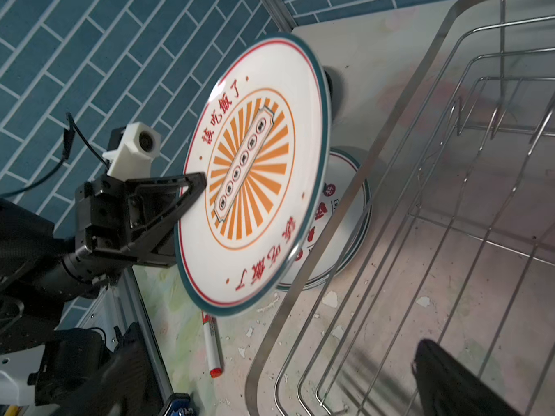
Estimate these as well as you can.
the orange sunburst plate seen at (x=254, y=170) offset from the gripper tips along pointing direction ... 11 centimetres.
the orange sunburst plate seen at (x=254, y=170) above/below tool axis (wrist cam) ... Up by 2 centimetres.
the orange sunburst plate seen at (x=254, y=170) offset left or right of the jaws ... Left by 1 centimetre.
